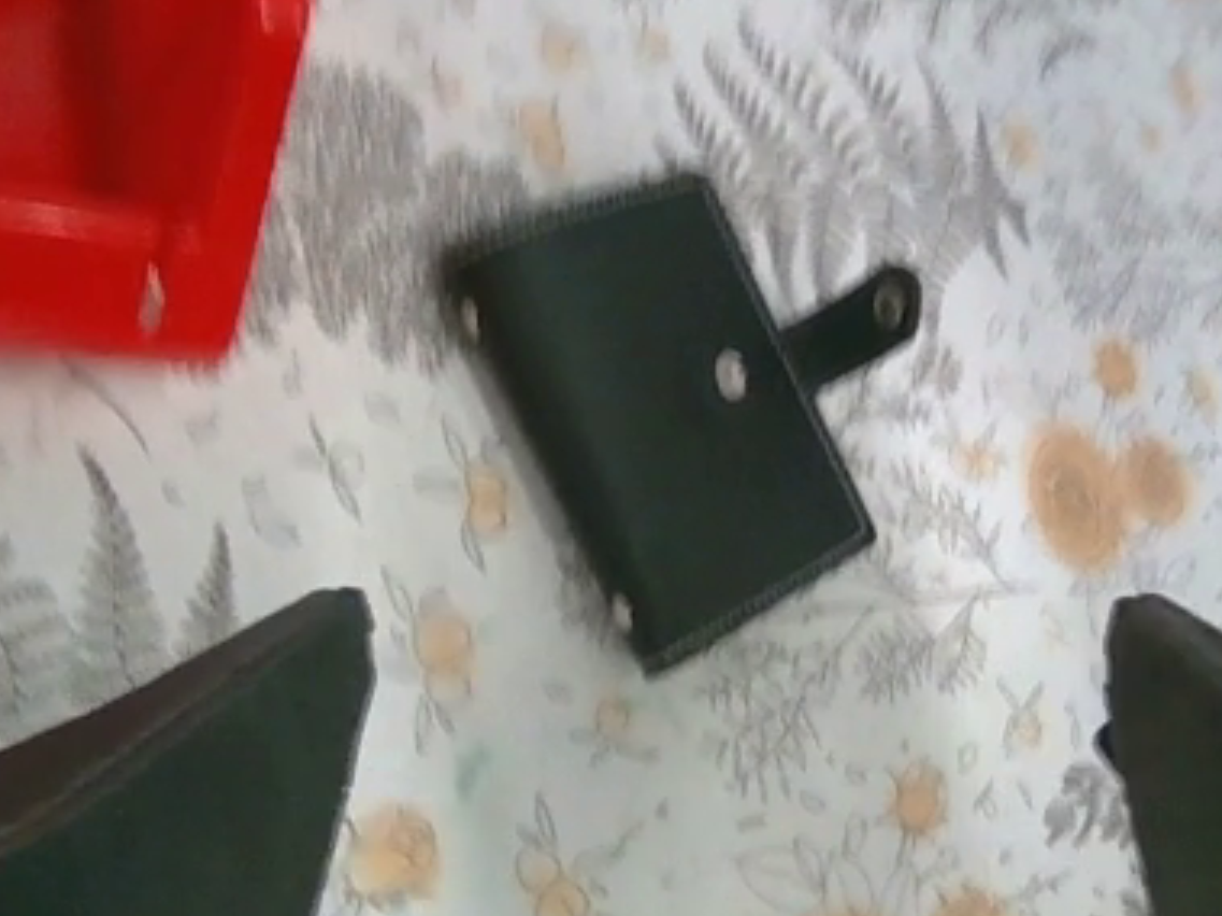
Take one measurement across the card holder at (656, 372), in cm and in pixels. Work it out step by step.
Actual span ≈ 10.3 cm
Opposite edges: (627, 188), (830, 569)
Span in pixels = √((830 − 627)² + (569 − 188)²) = 432 px
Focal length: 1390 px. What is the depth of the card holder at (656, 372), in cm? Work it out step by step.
Distance from the camera = focal length × actual span / span in pixels = 1390 × 10.3 / 432 = 33.1 cm
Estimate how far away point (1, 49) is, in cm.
27.0
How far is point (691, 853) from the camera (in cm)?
30.9
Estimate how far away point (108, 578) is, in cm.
25.4
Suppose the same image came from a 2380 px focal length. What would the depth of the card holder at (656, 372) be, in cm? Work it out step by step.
Distance from the camera = focal length × actual span / span in pixels = 2380 × 10.3 / 432 = 56.7 cm
